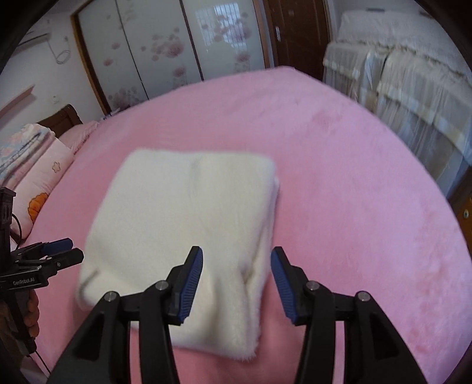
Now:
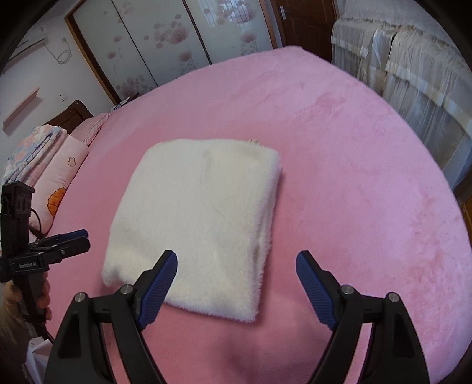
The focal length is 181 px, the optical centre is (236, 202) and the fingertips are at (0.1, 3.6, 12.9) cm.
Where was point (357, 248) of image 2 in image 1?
[365, 265]
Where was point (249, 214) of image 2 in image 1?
[244, 229]
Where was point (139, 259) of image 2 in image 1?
[116, 280]
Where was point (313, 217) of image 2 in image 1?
[318, 235]
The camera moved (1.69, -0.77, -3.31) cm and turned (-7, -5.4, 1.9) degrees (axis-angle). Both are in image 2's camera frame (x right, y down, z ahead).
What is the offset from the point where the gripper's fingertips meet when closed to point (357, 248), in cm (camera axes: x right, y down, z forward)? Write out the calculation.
Match in image 1: (365, 265)
Lens distortion: too large to triangulate
Estimated depth ≈ 19.6 cm
Right of the camera ≈ 16.1 cm
Down from the camera ≈ 6.0 cm
Offset = (right, down, depth) − fingertips = (16.1, 6.0, 19.6) − (0.1, 3.6, 12.9) = (16.0, 2.4, 6.7) cm
If I closed now, would that point be between the fingertips? no
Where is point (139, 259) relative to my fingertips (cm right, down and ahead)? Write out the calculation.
Match in image 1: (116, 280)
Lens distortion: too large to triangulate
Estimated depth ≈ 21.9 cm
Right of the camera ≈ -13.6 cm
Down from the camera ≈ 8.0 cm
Offset = (right, down, depth) − fingertips = (-13.6, 8.0, 21.9) − (0.1, 3.6, 12.9) = (-13.7, 4.4, 9.0) cm
If I closed now, would that point be between the fingertips? no
